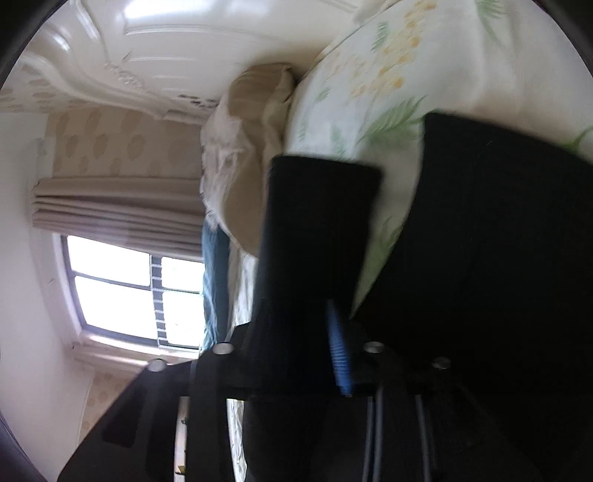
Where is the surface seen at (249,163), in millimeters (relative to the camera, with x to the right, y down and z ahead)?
(-83, -148, 366)

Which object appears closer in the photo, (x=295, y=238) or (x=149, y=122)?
(x=295, y=238)

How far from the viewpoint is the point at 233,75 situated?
38.4 cm

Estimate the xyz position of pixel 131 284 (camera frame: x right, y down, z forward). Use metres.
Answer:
(-1.618, 0.335, 1.765)

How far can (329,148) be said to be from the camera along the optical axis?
0.178m

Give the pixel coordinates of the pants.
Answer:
[482, 260]

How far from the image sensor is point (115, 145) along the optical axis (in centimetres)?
116.2

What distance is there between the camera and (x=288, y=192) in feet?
0.398

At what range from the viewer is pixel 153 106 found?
67.4 cm

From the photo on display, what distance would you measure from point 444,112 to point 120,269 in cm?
238.1

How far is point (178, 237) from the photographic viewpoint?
147.6 cm

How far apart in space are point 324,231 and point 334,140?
0.095 m

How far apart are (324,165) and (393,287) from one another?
73mm

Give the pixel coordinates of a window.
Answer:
(122,282)

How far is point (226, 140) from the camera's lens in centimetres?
38.2

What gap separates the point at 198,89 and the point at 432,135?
69.2 centimetres

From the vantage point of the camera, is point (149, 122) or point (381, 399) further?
point (149, 122)

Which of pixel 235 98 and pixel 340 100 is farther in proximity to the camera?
pixel 235 98

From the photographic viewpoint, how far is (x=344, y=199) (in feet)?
0.390
